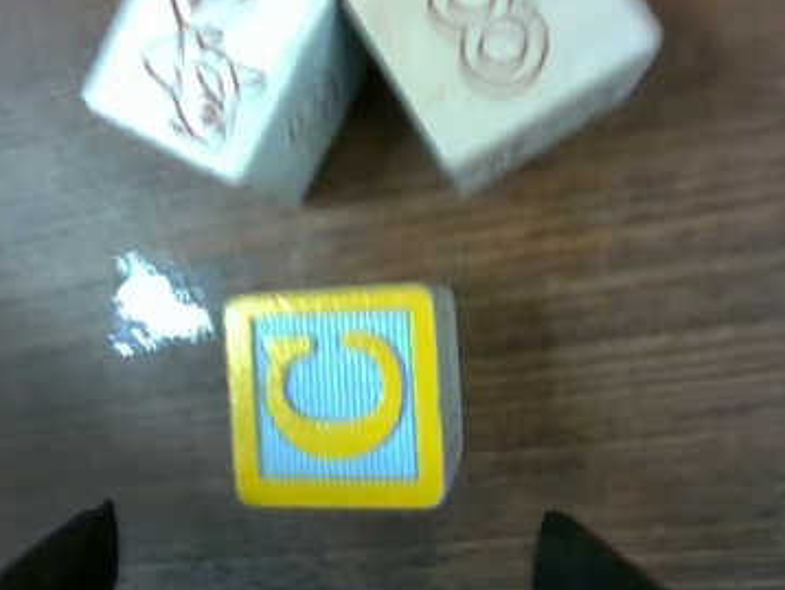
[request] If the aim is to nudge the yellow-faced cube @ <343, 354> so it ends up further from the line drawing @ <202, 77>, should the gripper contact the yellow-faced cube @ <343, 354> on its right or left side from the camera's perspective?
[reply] left
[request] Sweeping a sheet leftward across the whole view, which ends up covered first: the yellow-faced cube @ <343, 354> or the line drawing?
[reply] the yellow-faced cube
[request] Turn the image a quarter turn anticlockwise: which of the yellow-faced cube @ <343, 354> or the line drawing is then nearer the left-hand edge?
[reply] the line drawing
